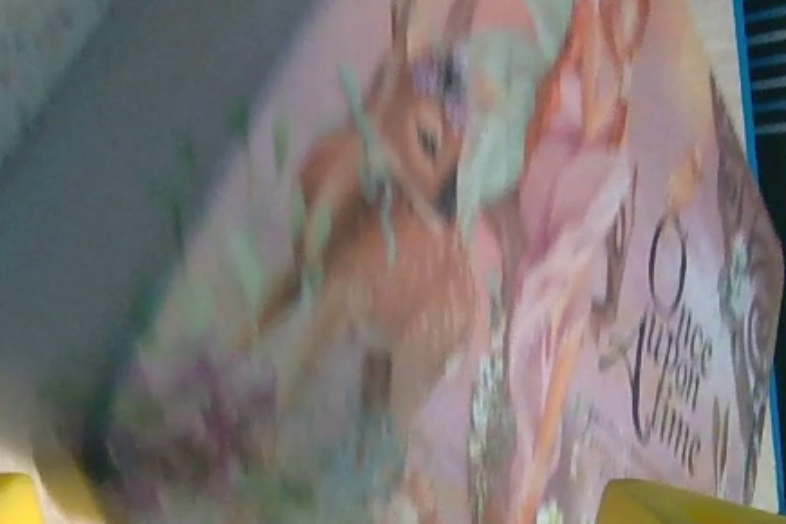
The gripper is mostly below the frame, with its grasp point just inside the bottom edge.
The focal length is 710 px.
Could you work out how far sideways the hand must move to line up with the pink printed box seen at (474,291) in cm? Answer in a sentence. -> I need to move sideways to line up with the pink printed box, and the move is 2.6 cm to the right.
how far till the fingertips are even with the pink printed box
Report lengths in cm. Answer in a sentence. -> In the pointing direction, the distance still to close between the jaws and the pink printed box is 3.5 cm.
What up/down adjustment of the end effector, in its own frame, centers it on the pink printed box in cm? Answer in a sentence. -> To line the gripper up with the pink printed box in its own frame, it must move 1.3 cm up.
